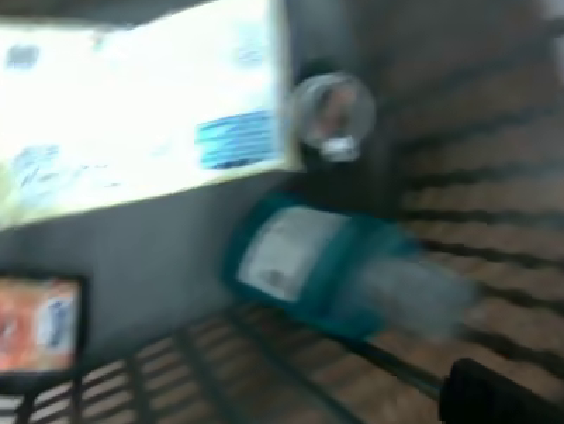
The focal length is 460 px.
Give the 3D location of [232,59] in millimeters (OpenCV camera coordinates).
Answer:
(-36, -109, 328)

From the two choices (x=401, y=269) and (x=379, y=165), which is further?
(x=379, y=165)

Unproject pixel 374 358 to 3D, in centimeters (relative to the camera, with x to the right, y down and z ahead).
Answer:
(4.4, 7.1, 22.5)

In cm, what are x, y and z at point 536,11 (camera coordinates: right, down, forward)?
(13.0, -10.3, 25.8)

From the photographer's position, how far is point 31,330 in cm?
25.6

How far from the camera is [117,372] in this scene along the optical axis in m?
0.270

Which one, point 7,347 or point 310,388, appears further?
point 7,347

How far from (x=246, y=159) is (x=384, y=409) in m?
0.197

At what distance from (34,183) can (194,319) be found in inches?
5.58

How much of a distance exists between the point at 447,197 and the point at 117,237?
0.768ft

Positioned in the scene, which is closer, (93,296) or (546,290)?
(546,290)

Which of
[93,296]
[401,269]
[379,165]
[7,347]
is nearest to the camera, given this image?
[401,269]

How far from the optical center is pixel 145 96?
11.89 inches

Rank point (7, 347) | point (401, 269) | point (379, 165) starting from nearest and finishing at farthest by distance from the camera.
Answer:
point (401, 269)
point (7, 347)
point (379, 165)

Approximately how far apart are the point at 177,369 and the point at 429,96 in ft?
0.808

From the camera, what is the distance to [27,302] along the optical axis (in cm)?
25.7

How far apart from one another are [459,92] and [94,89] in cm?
23.7

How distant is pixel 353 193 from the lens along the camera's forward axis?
1.226 feet

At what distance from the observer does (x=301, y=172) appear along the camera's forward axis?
0.357 metres

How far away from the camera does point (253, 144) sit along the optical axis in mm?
336

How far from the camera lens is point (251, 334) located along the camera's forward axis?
274 millimetres

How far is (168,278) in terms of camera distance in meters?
0.315

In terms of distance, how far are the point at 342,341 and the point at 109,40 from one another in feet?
0.782
